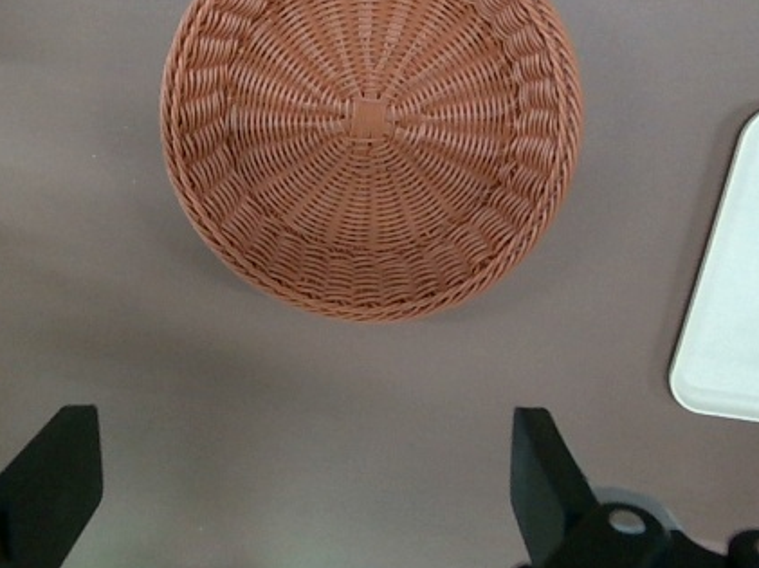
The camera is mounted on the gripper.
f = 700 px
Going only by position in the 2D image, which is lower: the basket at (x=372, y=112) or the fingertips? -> In the 2D image, the fingertips appear lower than the basket at (x=372, y=112).
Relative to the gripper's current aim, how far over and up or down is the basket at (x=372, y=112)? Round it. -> To line the gripper up with the basket at (x=372, y=112), it should move 1 inch to the right and 2 inches up.
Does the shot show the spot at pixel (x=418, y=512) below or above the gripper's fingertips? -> The spot at pixel (x=418, y=512) appears below the gripper's fingertips in the shot.
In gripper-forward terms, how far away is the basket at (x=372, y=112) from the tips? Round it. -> Moving straight along its axis, the tool tip reaches the level of the basket at (x=372, y=112) after 15 inches.
